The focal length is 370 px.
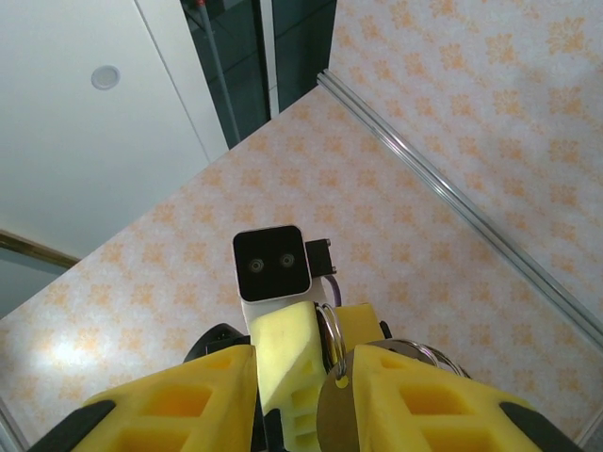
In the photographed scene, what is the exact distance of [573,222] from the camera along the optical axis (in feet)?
2.201

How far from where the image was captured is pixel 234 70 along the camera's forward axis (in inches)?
121.45

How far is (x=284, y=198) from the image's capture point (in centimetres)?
88.0

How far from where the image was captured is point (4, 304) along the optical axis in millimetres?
2369

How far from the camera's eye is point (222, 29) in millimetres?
2737

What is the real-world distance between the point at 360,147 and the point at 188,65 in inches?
63.50

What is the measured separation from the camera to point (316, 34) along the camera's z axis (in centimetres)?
351.0

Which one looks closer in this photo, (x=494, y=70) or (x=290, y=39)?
(x=494, y=70)

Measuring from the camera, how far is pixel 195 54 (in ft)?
6.879

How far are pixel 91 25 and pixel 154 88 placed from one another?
20.00 inches

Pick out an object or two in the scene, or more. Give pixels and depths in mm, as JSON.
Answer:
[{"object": "round metal tag", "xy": [344, 418], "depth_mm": 122}]

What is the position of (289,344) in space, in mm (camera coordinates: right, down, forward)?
(-5, 41, 125)

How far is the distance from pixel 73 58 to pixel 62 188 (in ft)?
2.660

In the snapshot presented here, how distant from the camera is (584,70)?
494 mm

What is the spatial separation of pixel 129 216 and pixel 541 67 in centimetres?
275.4

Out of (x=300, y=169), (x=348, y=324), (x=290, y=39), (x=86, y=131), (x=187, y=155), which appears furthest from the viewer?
(x=290, y=39)

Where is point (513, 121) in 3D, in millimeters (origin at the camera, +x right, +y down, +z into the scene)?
(359, -176, 632)

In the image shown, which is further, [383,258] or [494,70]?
[383,258]
